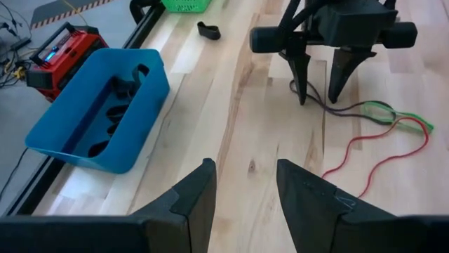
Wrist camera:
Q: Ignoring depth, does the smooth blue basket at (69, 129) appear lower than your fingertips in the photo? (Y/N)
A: N.
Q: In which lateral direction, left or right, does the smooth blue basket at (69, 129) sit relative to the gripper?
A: Left.
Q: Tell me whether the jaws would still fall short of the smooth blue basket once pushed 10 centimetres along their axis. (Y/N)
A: Y.
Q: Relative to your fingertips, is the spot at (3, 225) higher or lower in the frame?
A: Lower.
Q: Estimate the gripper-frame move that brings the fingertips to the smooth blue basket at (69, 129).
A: 24.7 centimetres left; 6.1 centimetres down; 22.0 centimetres forward.
